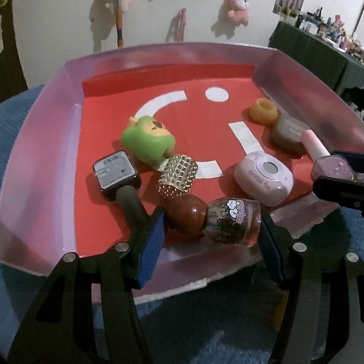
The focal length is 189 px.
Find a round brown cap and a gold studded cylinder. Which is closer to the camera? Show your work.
Round brown cap: pixel (186, 215), depth ~ 10.1 cm
Gold studded cylinder: pixel (178, 176), depth ~ 13.3 cm
Depths: 10.1 < 13.3
Closer: round brown cap
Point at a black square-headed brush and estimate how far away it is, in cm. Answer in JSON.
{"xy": [118, 178], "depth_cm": 12.7}
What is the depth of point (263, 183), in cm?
14.1
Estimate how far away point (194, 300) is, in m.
0.103
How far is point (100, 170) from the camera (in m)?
0.129
